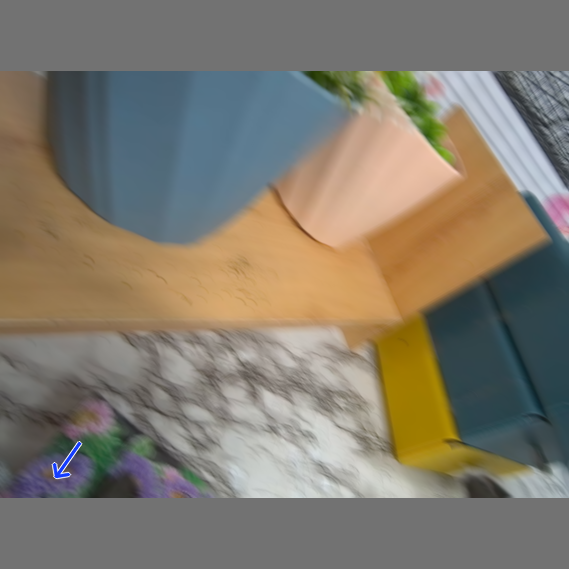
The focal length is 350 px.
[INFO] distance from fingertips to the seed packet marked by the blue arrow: 13.8 centimetres
